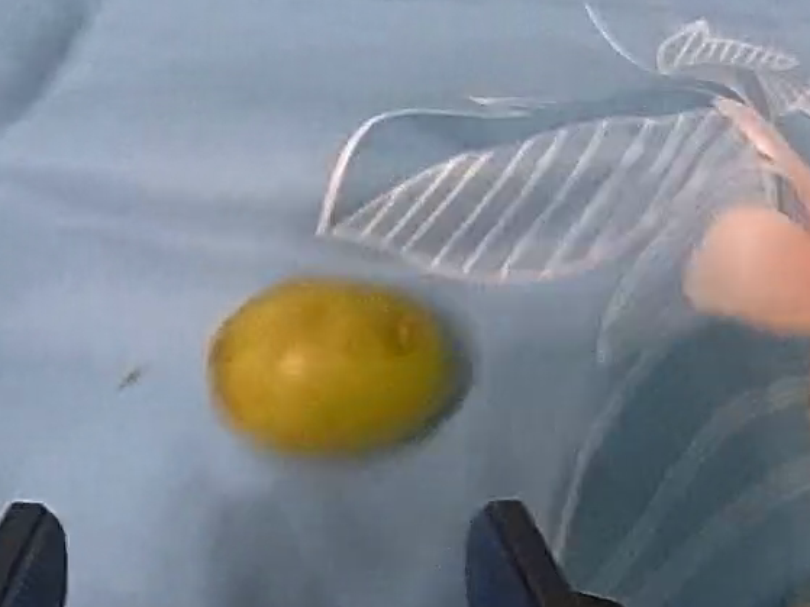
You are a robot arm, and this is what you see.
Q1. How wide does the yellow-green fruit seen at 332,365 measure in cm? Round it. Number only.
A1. 3

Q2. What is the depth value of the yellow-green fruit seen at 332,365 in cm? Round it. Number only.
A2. 16

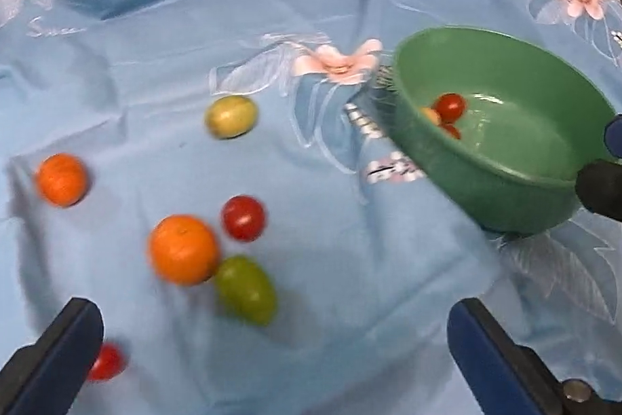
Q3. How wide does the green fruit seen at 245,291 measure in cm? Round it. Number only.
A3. 5

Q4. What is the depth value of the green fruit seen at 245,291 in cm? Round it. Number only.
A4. 24

